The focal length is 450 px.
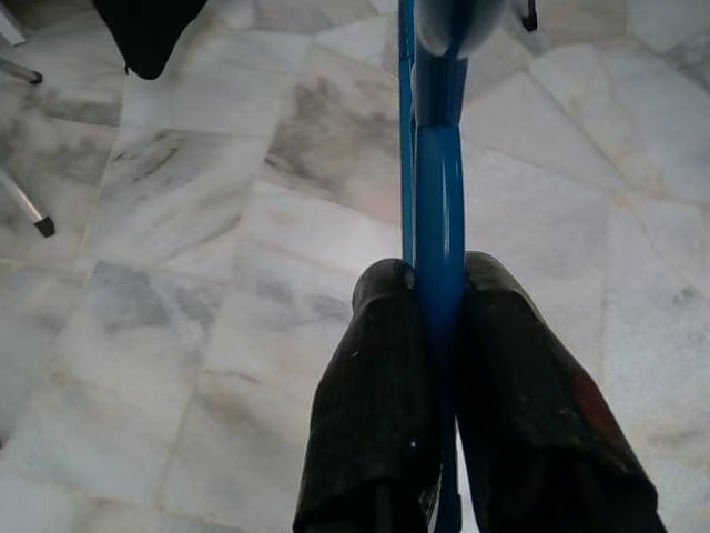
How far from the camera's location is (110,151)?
0.93 meters

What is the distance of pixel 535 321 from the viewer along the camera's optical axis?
69mm

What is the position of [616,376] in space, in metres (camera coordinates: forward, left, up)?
(0.662, -0.384, -0.169)

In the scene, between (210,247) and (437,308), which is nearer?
(437,308)

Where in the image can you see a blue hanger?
(429,168)

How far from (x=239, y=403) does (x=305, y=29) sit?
0.81 metres

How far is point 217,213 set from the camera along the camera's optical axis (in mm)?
841

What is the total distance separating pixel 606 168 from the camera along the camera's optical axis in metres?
0.81

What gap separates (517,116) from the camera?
0.86 metres

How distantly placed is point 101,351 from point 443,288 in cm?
82.8

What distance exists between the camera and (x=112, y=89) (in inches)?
39.49

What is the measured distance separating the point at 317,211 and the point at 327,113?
226 millimetres

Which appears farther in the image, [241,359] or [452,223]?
[241,359]

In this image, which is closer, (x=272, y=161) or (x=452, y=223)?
(x=452, y=223)

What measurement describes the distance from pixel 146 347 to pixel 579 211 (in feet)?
2.53

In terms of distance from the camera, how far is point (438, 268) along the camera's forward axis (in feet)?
0.25

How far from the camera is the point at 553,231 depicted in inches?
30.23

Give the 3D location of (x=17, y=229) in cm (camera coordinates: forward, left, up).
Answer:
(87.4, 65.9, 6.4)
